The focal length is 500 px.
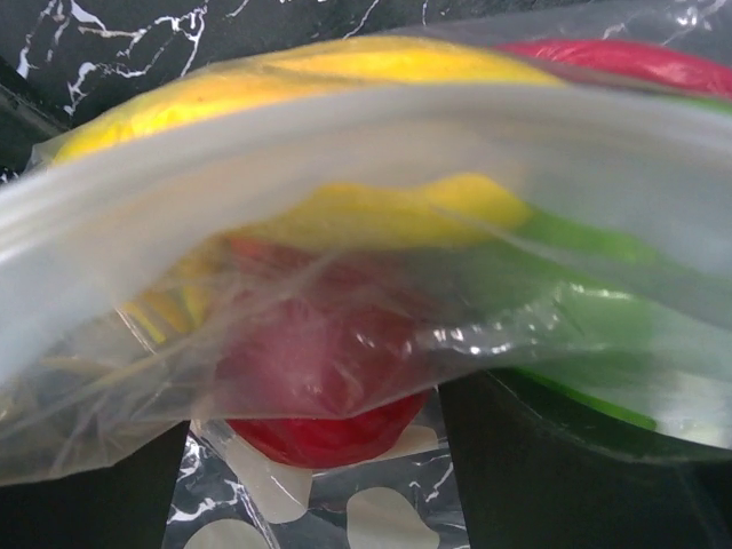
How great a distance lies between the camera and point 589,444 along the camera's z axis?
0.072m

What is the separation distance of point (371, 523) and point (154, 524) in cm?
12.2

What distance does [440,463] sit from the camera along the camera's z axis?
194mm

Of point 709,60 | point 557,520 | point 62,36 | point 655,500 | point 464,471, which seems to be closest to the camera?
point 655,500

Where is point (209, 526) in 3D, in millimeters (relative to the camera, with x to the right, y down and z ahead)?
(-76, 123, 234)

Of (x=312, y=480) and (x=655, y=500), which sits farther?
(x=312, y=480)

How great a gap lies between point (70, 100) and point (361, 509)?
225 millimetres

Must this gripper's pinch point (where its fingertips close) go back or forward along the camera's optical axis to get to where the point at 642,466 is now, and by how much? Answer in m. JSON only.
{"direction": "back", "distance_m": 0.091}

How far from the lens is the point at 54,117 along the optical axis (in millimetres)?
140

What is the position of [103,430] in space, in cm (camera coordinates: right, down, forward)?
(-4.6, 2.7, 8.2)

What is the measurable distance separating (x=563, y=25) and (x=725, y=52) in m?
0.045

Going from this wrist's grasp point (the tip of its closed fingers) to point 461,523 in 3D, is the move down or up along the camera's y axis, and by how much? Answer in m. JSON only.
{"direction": "down", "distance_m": 0.077}

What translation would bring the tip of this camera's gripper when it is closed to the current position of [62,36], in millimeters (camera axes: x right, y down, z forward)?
(-123, -129, 65)

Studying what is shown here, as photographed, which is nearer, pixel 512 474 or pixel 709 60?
pixel 512 474

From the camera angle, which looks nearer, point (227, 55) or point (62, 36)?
point (227, 55)

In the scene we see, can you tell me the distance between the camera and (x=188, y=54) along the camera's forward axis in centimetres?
19.7

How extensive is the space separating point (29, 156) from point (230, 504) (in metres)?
0.173

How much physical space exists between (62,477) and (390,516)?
163 millimetres

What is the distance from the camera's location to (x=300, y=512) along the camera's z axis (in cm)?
21.7

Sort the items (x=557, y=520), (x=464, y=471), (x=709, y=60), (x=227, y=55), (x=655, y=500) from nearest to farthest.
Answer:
(x=655, y=500)
(x=557, y=520)
(x=464, y=471)
(x=709, y=60)
(x=227, y=55)

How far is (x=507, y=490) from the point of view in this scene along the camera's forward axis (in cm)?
9.6

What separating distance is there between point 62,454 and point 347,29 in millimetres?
163

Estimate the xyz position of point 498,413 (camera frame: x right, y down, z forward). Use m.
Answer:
(0.026, 0.028, 0.100)

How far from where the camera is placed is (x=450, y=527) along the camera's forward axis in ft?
0.652

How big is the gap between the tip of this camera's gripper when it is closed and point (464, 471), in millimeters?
54

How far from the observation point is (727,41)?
15.1cm

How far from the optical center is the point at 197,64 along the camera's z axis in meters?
0.197
